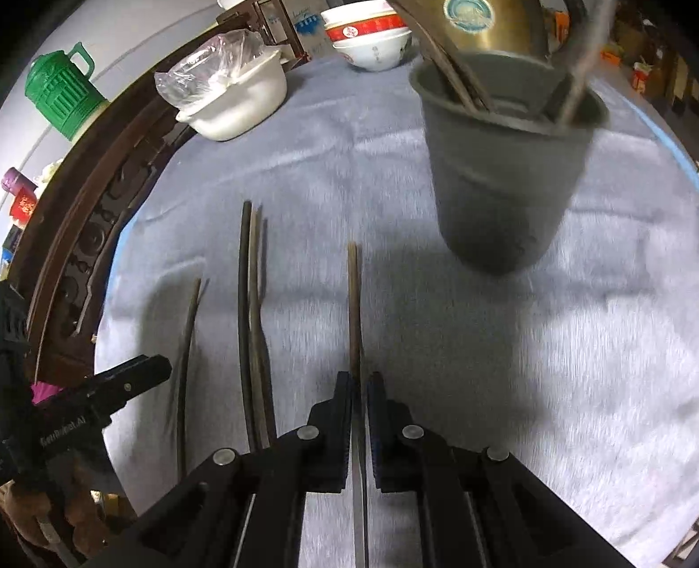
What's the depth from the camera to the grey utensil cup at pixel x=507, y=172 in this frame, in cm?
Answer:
7.6 cm.
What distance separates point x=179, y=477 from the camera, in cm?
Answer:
14.7 cm.
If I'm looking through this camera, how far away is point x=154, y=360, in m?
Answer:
0.144 m.
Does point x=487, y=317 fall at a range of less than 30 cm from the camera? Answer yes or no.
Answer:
Yes.
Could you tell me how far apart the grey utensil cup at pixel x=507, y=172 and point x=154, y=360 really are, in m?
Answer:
0.214 m.
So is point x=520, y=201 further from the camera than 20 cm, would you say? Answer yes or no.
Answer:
No.
